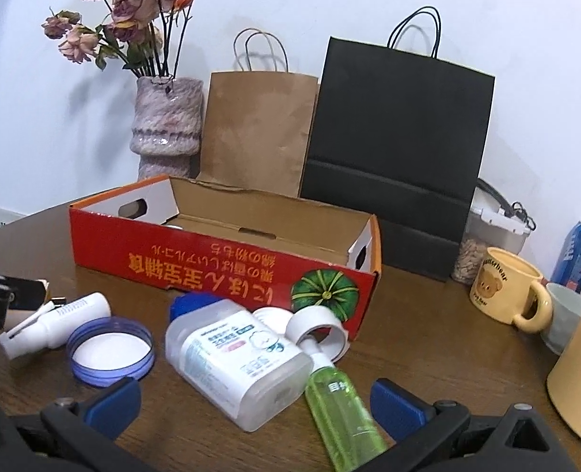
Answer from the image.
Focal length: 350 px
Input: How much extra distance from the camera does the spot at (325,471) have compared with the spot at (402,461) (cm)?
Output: The additional distance from the camera to the spot at (325,471), beyond the spot at (402,461), is 11.8 cm.
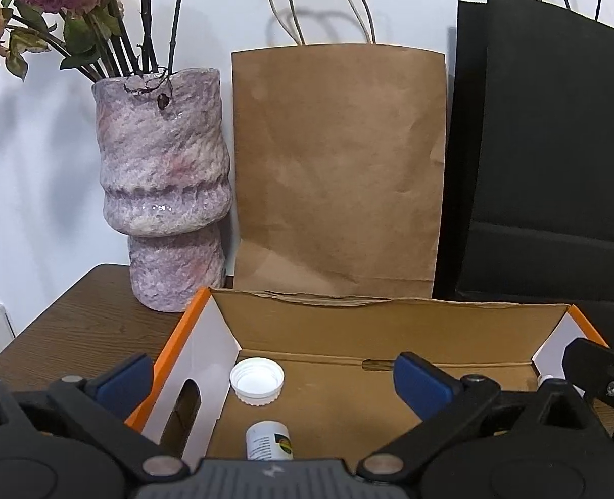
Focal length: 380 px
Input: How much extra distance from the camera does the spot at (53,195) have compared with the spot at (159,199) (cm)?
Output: The additional distance from the camera to the spot at (53,195), beyond the spot at (159,199), is 16.1 cm.
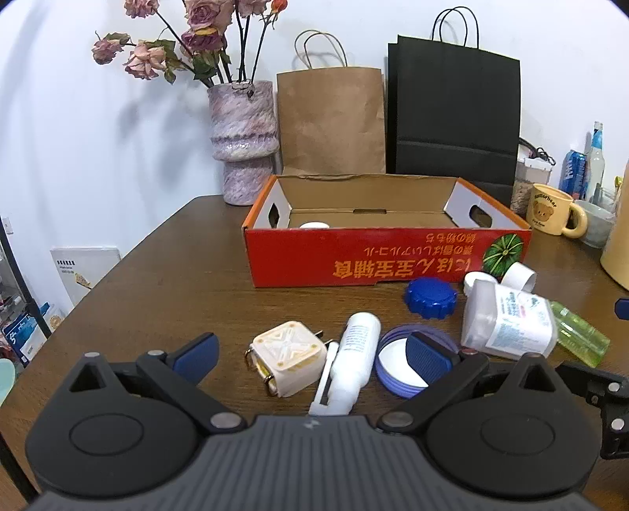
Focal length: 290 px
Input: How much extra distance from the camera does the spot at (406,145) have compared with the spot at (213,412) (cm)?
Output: The additional distance from the camera to the spot at (406,145), beyond the spot at (213,412), is 41.6 cm.
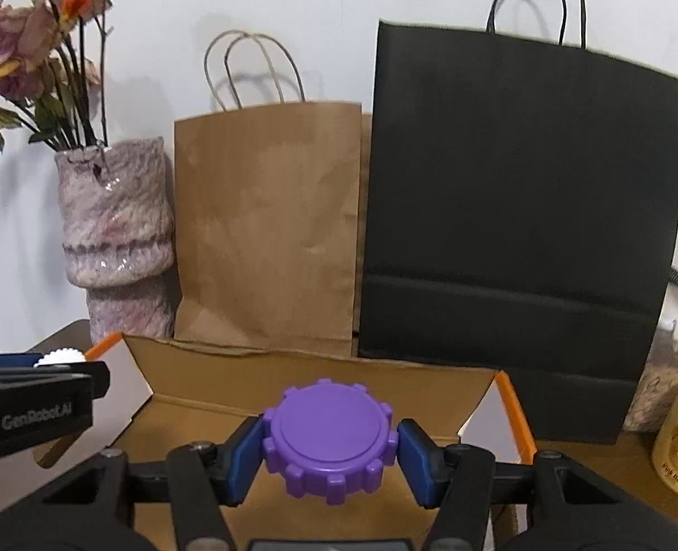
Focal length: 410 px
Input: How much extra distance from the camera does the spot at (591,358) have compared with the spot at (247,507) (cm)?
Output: The additional distance from the camera to the spot at (591,358), beyond the spot at (247,507), is 4.9 cm.
